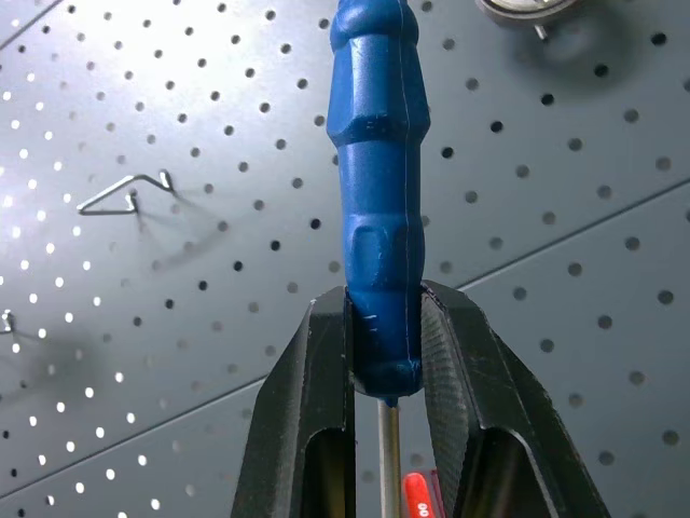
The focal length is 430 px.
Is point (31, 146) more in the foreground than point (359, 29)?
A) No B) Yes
A) No

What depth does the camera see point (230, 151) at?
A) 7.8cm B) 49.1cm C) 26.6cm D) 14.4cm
C) 26.6cm

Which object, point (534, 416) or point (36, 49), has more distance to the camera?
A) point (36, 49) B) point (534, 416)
A) point (36, 49)

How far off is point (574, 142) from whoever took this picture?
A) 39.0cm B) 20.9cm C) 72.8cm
B) 20.9cm

